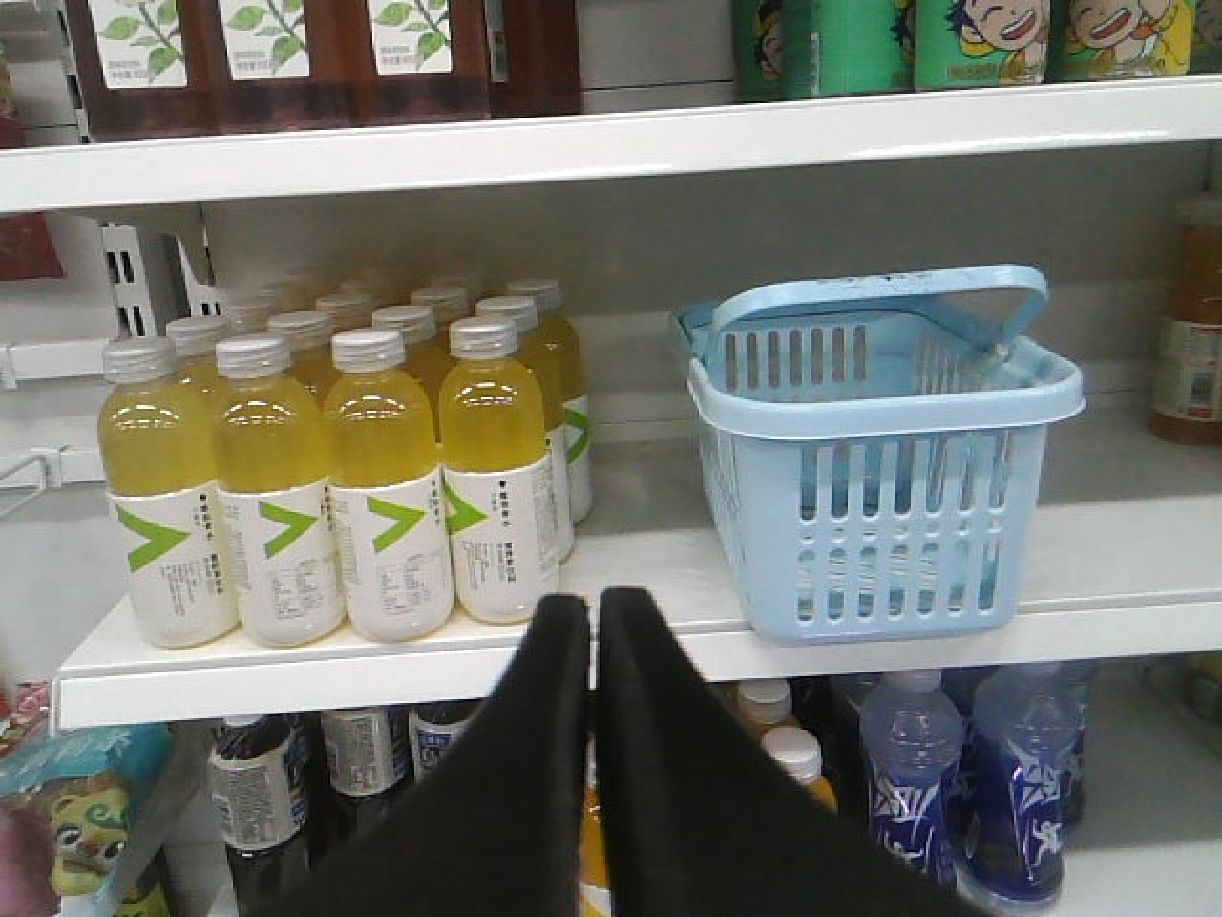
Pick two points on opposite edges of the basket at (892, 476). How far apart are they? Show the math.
Physical span ~ 20.3 cm
Opposite edges: (874, 278), (907, 638)
Apparent span = sqrt((907 - 874)**2 + (638 - 278)**2) = 362 px
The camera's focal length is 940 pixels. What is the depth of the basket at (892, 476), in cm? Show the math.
Depth = focal length * physical span / apparent span = 940 * 20.3 / 362 = 52.7 cm
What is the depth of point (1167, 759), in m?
0.86
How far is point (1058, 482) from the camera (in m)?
0.73
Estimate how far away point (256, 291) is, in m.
0.83
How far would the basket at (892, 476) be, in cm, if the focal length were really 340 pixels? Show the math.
Depth = focal length * physical span / apparent span = 340 * 20.3 / 362 = 19.1 cm
